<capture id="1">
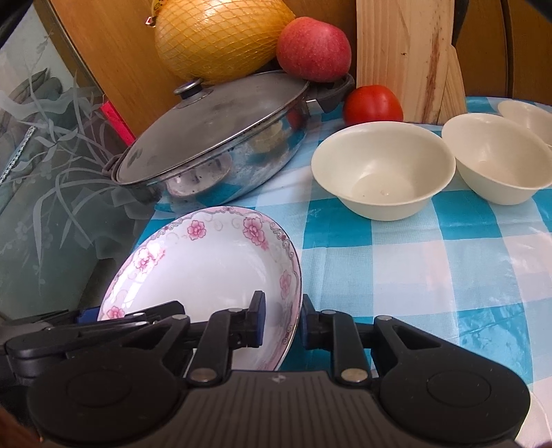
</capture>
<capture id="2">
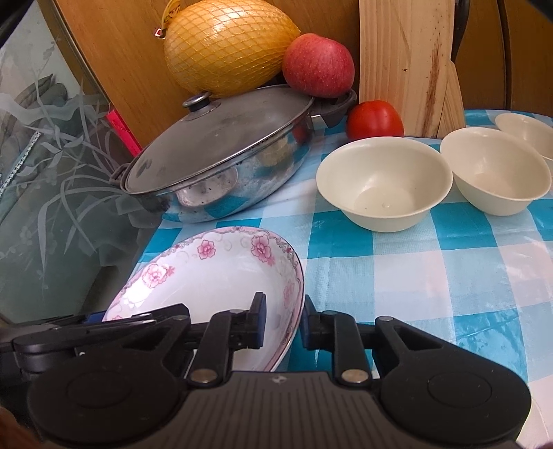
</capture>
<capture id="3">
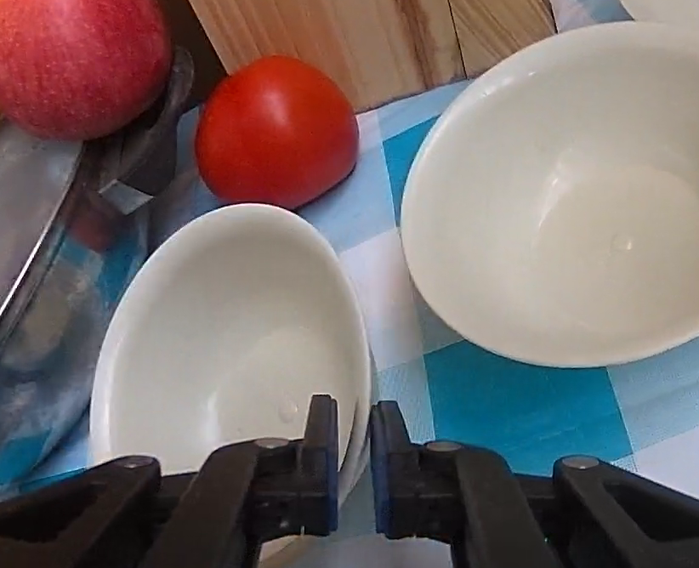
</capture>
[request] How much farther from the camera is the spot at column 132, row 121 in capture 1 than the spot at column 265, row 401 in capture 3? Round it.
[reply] 27 cm
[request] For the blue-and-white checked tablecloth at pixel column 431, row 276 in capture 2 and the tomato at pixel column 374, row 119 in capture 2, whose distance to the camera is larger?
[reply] the tomato
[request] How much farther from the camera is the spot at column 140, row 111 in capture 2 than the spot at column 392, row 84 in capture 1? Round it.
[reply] 20 cm
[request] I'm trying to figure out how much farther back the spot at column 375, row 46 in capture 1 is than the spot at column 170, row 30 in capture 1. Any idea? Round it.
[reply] 3 cm
